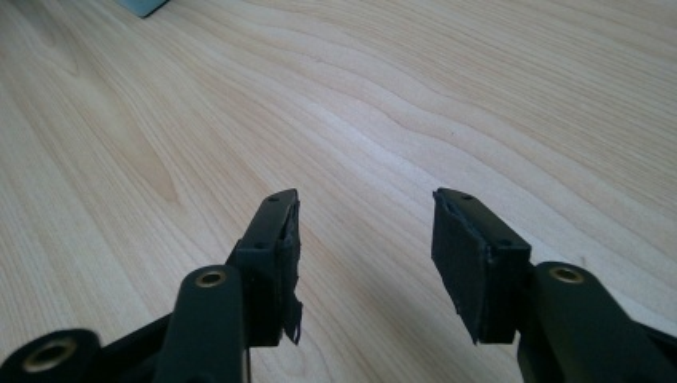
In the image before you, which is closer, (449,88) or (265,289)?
(265,289)

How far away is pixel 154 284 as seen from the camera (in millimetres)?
157

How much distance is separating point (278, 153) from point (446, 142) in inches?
3.30

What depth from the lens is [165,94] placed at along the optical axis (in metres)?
0.212

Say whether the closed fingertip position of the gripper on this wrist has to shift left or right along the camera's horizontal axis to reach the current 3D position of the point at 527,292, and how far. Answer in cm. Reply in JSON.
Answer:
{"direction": "right", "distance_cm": 2.9}

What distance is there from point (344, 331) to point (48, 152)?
206mm

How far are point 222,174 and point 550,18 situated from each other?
19.9cm

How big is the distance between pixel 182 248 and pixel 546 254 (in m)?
0.159

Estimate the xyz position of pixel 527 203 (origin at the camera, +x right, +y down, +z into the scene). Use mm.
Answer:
(82, 5, 148)

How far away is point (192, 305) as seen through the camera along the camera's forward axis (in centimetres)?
6.1

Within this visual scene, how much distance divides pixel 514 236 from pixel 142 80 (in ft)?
0.769

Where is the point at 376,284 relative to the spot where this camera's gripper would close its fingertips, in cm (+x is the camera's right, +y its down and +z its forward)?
(0.7, 3.0, 3.0)

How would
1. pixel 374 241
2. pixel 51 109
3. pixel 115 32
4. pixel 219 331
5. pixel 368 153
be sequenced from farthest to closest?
pixel 115 32, pixel 51 109, pixel 368 153, pixel 374 241, pixel 219 331

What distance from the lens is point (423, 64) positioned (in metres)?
0.191

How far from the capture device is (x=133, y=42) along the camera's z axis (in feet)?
0.790

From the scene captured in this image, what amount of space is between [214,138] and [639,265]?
20.0cm

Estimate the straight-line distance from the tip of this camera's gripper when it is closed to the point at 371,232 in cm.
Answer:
4.2

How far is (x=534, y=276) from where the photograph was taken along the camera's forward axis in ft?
0.225

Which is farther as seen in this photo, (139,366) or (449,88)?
(449,88)

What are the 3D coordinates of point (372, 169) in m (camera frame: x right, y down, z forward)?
(0.017, -0.011, 0.167)

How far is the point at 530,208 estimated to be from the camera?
147 millimetres

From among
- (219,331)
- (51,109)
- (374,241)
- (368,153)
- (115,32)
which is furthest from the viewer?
(115,32)

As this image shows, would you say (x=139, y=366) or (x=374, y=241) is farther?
(x=374, y=241)

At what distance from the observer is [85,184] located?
0.626 ft

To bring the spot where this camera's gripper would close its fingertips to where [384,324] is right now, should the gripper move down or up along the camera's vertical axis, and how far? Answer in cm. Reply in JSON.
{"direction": "down", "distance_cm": 4.3}

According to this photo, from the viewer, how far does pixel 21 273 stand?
17.2 cm

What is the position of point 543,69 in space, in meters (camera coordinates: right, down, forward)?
(0.106, -0.063, 0.177)
